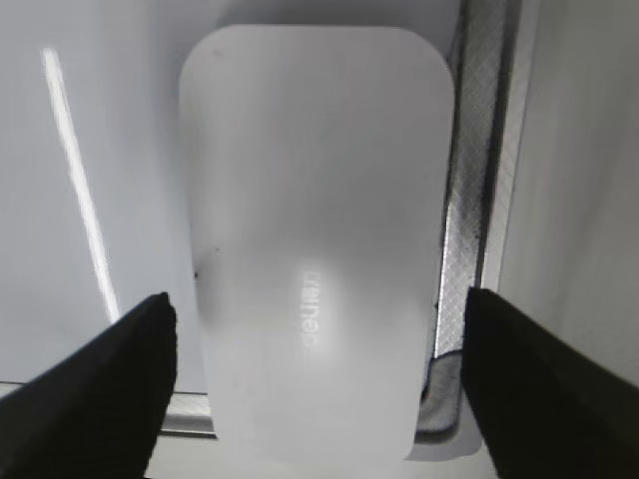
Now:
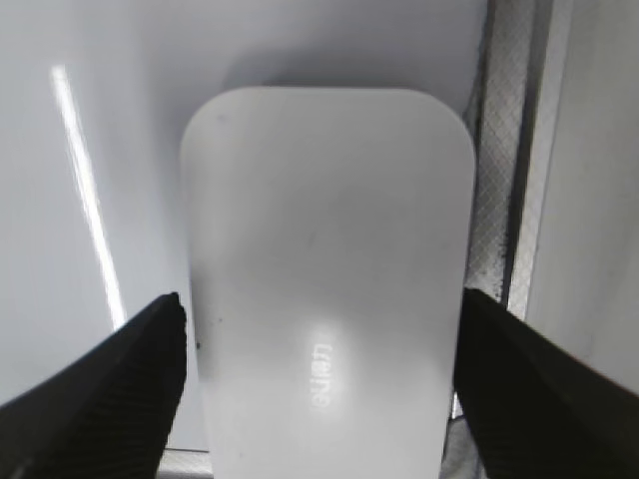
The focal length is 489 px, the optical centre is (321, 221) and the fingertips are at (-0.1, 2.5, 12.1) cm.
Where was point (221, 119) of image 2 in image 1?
[217, 56]
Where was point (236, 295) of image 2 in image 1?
[232, 228]
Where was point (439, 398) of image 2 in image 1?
[419, 341]
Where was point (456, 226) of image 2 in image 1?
[437, 158]
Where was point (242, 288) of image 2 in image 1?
[237, 221]
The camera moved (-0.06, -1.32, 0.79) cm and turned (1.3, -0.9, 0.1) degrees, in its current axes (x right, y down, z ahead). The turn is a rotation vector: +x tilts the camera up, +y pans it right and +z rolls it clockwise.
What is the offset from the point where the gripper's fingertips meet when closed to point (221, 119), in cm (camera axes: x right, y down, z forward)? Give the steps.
In image 1: (217, 56)
Lens distortion: small
Corrected for the turn = (217, 56) rotated by (-1.3, 0.9, -0.1) degrees = (225, 69)
Disparity in y = 69 - 119 = -50 px
Pixels from centre = 69 - 221 = -152 px
Depth = (focal length * move down - pixels from centre * move ahead) / disparity = (489 * (-1.32) - (-152) * 0.79) / (-50) = (-645.48 - (-120.08)) / (-50) = -525.4 / (-50) = 10.5 cm
Right of the camera = (x - centre x) * depth / focal length = (221 - 321) * 10.5 / 489 = -2.1 cm
Down from the camera = (y - centre y) * depth / focal length = (119 - 221) * 10.5 / 489 = -2.2 cm
From the fingertips = (right, down, depth) - fingertips = (-2.1, -2.2, 10.5) - (-0.1, 2.5, 12.1) = (-2.0, -4.7, -1.6) cm
Between the fingers? no
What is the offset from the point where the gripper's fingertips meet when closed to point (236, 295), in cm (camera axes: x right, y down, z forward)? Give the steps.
In image 1: (232, 228)
Lens distortion: small
Corrected for the turn = (232, 228) rotated by (-1.3, 0.9, -0.1) degrees = (240, 239)
Disparity in y = 239 - 295 = -56 px
Pixels from centre = 239 - 221 = 18 px
Depth = (focal length * move down - pixels from centre * move ahead) / disparity = (489 * (-1.32) - 18 * 0.79) / (-56) = (-645.48 - 14.22) / (-56) = -659.7 / (-56) = 11.8 cm
Right of the camera = (x - centre x) * depth / focal length = (236 - 321) * 11.8 / 489 = -2.1 cm
Down from the camera = (y - centre y) * depth / focal length = (295 - 221) * 11.8 / 489 = 1.8 cm
From the fingertips = (right, down, depth) - fingertips = (-2.1, 1.8, 11.8) - (-0.1, 2.5, 12.1) = (-2.0, -0.7, -0.3) cm
Between the fingers? yes
